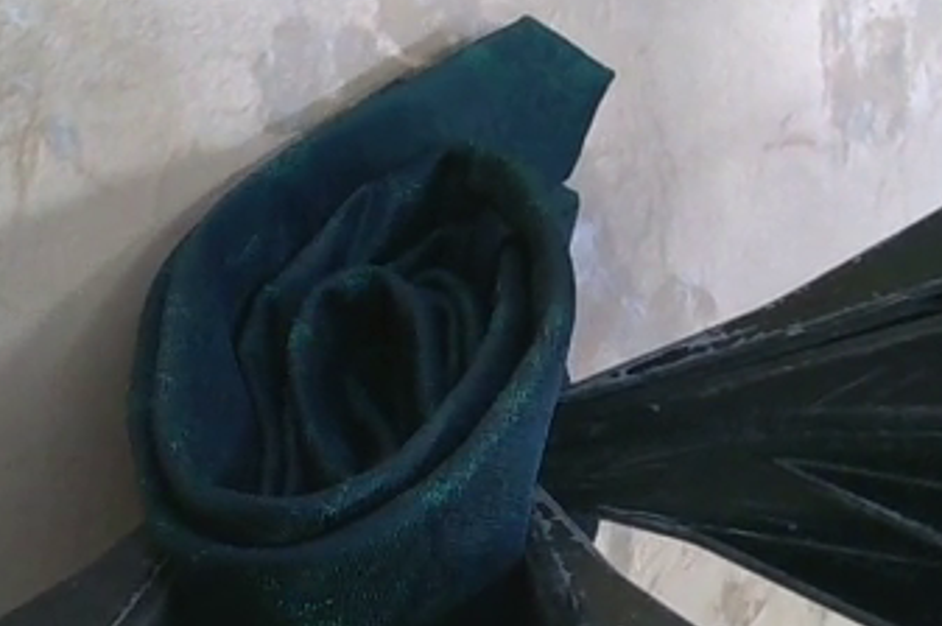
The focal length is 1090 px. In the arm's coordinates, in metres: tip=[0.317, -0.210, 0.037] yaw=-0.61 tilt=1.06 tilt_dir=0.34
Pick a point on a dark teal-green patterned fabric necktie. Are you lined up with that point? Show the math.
Dark teal-green patterned fabric necktie: pixel (353, 333)
Going straight down, the gripper lands at: (234, 472)
Error right in the picture ≈ 0.004 m
Error up in the picture ≈ 0.022 m
Picture right, in the arm's axes = (cos(yaw), sin(yaw)) = (cos(-0.61), sin(-0.61)) = (0.820, -0.573)
Picture up, in the arm's axes = (-sin(yaw), cos(yaw)) = (0.573, 0.820)
Move = error right × picture right + error up × picture up = 0.004 × (0.820, -0.573) + 0.022 × (0.573, 0.820) = (0.016, 0.016) m
Goal = tip + move = (0.317, -0.210) + (0.016, 0.016) = (0.333, -0.194) m
Length of the move = √(0.016² + 0.016²) = 0.023 m
Lined up (within 0.02 m)? 0.023 ≥ 0.02, so no
